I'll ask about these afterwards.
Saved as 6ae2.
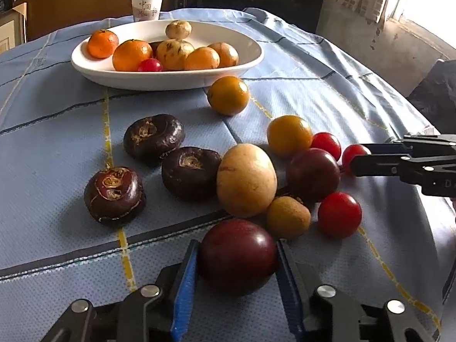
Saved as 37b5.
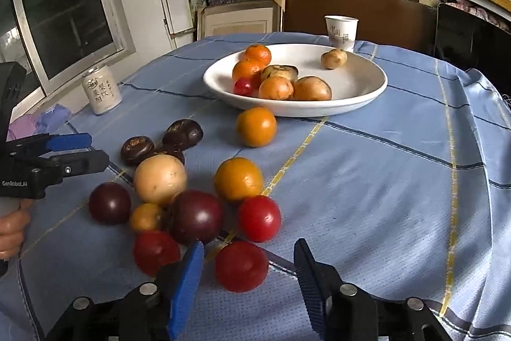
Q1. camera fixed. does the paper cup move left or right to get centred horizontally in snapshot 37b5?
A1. Left

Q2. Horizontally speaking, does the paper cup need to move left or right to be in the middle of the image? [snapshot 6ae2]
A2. Right

